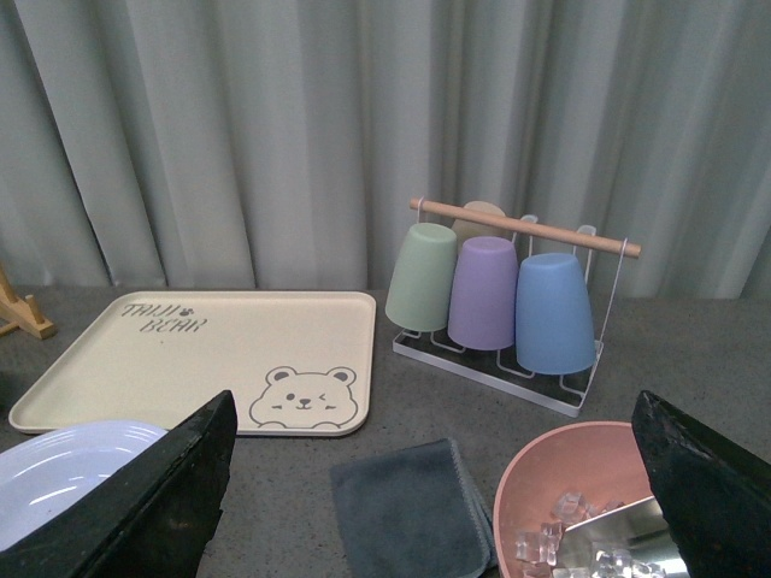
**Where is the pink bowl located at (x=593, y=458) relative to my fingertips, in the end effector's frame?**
right by 154 mm / down by 229 mm / forward by 185 mm

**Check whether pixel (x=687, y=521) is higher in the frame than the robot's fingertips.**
no

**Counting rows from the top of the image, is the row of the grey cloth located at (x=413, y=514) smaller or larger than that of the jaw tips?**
larger

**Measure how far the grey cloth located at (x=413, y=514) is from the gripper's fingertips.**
342 mm

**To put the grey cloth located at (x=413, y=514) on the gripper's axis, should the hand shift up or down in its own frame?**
down

